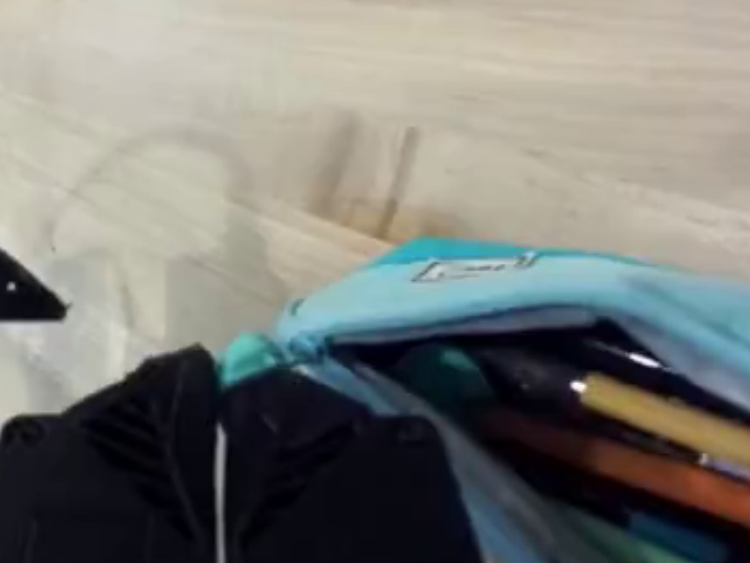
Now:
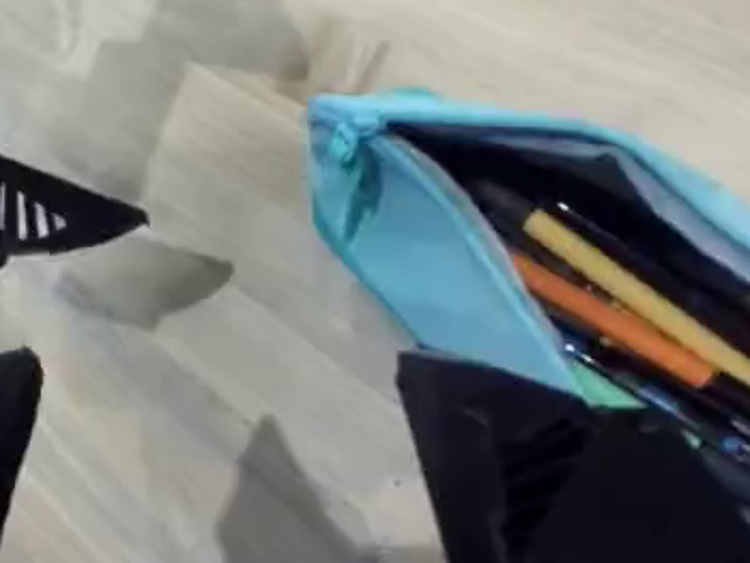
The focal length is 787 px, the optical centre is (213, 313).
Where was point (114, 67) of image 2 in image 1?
[159, 222]
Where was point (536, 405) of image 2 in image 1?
on the gripper
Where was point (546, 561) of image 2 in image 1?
on the gripper
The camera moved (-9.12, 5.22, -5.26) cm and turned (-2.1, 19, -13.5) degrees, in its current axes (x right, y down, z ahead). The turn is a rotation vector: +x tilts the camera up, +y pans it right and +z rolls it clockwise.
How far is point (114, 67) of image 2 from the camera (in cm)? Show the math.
In image 1: (159, 222)
Lens distortion: small
Corrected for the turn = (159, 222) rotated by (2.1, -19, 13.5) degrees = (-89, 141)
Shift in x = -89 - 114 = -203 px
Pixels from centre = -89 - 213 = -302 px
Depth = (focal length · move right - pixels from centre · move ahead) / shift = (787 · (-9.12) - (-302) · (-5.26)) / (-203) = (-7177.44 - 1588.52) / (-203) = -8765.96 / (-203) = 43.2 cm
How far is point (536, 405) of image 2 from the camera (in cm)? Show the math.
In image 1: it moves with the camera, so can't triangulate
Estimated depth ≈ 15.0 cm
